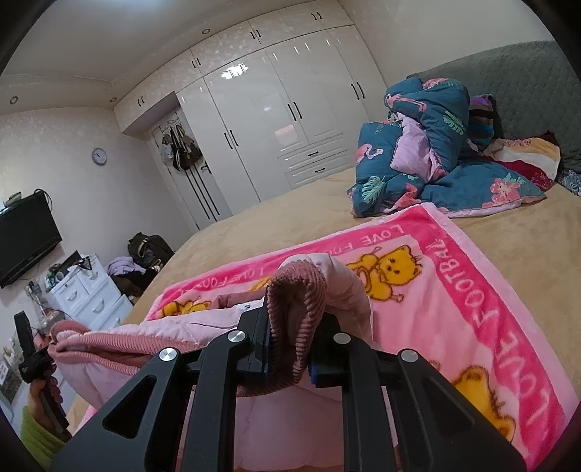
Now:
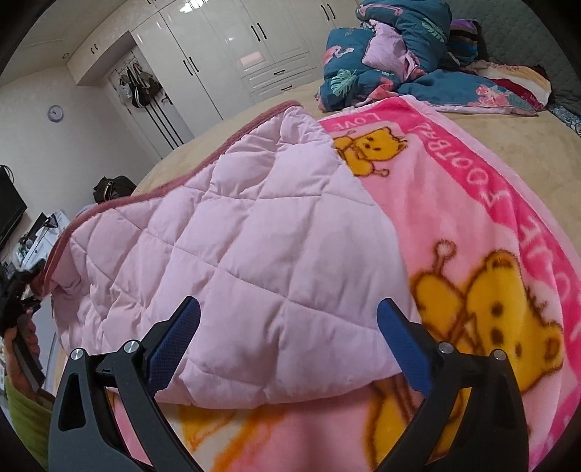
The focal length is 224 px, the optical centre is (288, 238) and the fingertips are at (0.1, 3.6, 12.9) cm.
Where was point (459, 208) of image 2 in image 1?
[451, 331]
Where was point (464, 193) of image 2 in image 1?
[459, 316]
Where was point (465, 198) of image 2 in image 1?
[459, 321]
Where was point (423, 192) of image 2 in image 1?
[427, 317]
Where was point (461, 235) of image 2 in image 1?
[447, 355]
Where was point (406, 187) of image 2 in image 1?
[414, 313]
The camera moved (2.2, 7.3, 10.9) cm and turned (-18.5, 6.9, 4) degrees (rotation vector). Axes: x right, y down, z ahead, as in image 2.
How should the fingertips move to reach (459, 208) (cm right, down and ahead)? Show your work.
In image 1: (451, 331)
Lens distortion: too large to triangulate
Depth by eye ~ 21.2 cm
Right of the camera ~ 20.8 cm
Down from the camera ~ -3.6 cm
From the fingertips = (right, down, depth) - fingertips = (20.8, -3.6, 21.2) - (0.1, 3.6, 12.9) = (20.7, -7.2, 8.3) cm
Would closing now pinch that exact spot? no
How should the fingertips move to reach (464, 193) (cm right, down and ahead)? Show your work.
In image 1: (459, 316)
Lens distortion: too large to triangulate
Depth by eye ~ 22.2 cm
Right of the camera ~ 23.2 cm
Down from the camera ~ -5.9 cm
From the fingertips = (right, down, depth) - fingertips = (23.2, -5.9, 22.2) - (0.1, 3.6, 12.9) = (23.1, -9.5, 9.3) cm
Would closing now pinch that exact spot? no
